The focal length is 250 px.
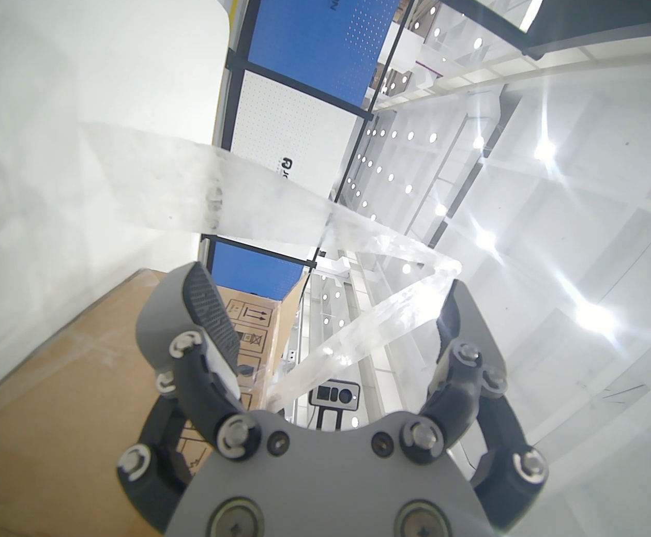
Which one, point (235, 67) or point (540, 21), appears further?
point (235, 67)

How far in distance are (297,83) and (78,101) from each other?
216.2 cm

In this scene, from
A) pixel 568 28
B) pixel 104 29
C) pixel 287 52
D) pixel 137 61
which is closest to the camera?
pixel 104 29

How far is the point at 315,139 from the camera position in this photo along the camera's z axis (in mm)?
2045

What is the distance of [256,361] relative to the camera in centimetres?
21.8

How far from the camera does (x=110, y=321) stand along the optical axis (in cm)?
20.3

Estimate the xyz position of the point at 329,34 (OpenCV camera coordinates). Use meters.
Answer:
(0.020, -1.695, 1.711)

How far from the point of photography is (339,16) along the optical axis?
166.2 centimetres

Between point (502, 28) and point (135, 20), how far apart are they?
1.635 ft

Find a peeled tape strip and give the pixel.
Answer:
(262, 203)

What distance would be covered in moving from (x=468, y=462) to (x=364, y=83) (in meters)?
7.008

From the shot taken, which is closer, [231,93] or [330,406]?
[330,406]

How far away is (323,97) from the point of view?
190.4cm

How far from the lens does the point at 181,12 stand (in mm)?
192

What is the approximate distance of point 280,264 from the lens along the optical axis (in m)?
2.599

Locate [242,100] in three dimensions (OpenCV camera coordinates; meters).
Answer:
(-0.648, -1.311, 1.895)

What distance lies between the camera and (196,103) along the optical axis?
27.4 centimetres

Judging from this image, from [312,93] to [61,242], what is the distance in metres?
2.188
